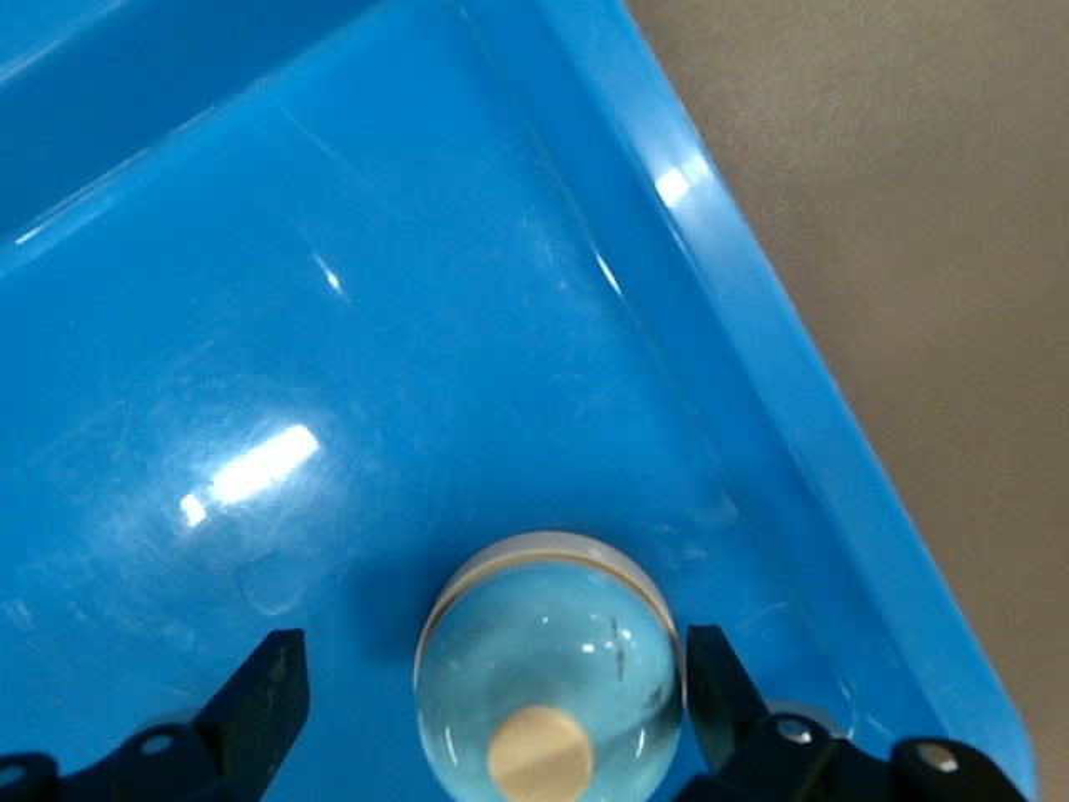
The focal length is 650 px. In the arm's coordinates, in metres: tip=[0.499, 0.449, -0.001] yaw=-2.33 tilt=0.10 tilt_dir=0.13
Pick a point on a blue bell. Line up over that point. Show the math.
Blue bell: at (553, 667)
Going straight down, the gripper lands at: (495, 639)
Offset right in the picture ≈ 0.016 m
Offset up in the picture ≈ 0.008 m (measured parallel to the ground, though from here the point appears below the landing spot)
Picture right, in the arm's axes = (cos(yaw), sin(yaw)) = (cos(-2.33), sin(-2.33)) = (-0.688, -0.725)
Picture up, in the arm's axes = (-sin(yaw), cos(yaw)) = (0.725, -0.688)
Move = offset right × picture right + offset up × picture up = 0.016 × (-0.688, -0.725) + 0.008 × (0.725, -0.688) = (-0.005, -0.017) m
New position = tip + move = (0.499, 0.449) + (-0.005, -0.017) = (0.494, 0.432) m
Length of the move = √((-0.005)² + (-0.017)²) = 0.018 m
Lined up already (within 0.02 m)? 0.018 < 0.02, so yes
